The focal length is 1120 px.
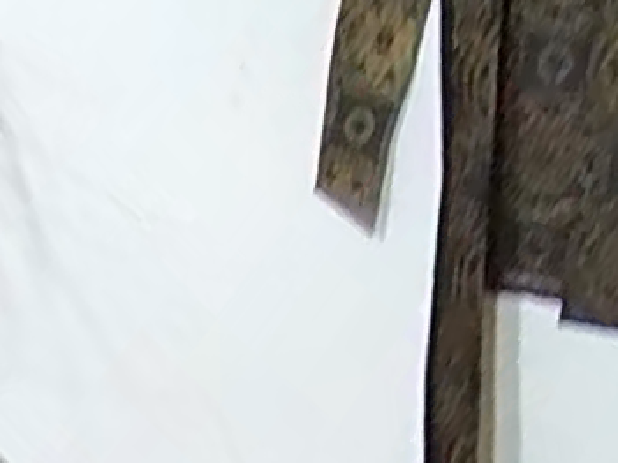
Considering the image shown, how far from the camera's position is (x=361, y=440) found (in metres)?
0.633

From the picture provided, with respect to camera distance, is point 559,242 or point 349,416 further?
point 349,416

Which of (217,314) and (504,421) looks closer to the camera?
(504,421)

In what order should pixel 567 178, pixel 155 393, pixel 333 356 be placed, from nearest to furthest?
pixel 567 178 → pixel 333 356 → pixel 155 393

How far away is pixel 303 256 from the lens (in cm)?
63.0

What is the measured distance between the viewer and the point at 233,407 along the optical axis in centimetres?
67.3

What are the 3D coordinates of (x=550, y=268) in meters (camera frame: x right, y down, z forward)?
(0.123, 0.019, 0.575)

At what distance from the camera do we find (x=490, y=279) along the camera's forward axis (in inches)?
23.30

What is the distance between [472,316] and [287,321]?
0.113 meters

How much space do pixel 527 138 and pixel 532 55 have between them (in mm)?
45

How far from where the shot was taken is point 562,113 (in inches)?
22.47

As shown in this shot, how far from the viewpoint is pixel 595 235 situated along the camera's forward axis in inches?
22.55

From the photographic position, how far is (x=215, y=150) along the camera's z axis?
2.134 ft

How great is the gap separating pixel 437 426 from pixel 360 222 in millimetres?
116

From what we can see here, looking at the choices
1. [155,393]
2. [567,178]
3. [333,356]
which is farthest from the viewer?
[155,393]

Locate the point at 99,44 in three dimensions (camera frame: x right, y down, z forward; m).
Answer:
(-0.126, -0.112, 0.677)

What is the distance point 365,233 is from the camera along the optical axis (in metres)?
0.612

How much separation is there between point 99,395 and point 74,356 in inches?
1.14

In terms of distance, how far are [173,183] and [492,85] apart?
0.209 meters

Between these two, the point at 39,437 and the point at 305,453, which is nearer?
the point at 305,453

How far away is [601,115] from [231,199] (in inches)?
8.46

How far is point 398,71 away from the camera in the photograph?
1.918 feet

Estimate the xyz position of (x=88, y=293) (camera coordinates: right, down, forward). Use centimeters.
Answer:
(-13.7, 3.8, 70.1)
